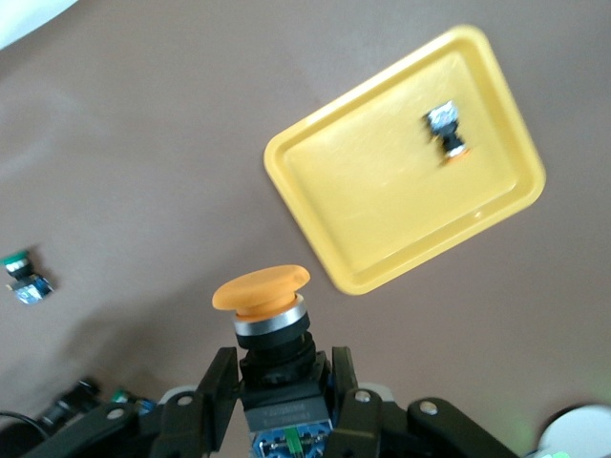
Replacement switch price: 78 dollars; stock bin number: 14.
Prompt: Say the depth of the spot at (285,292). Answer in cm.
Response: 13.7

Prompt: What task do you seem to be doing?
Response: I seem to be sorting push-button switches, with one already in the yellow tray.

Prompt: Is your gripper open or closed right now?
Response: It is closed around a switch with an orange top.

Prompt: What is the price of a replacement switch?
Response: 78 dollars

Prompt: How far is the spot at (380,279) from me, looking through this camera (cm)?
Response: 54.9

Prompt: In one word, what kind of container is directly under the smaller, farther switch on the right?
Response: Tray

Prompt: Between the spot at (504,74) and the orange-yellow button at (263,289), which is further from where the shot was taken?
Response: spot at (504,74)

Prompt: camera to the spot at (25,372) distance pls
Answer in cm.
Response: 62.1

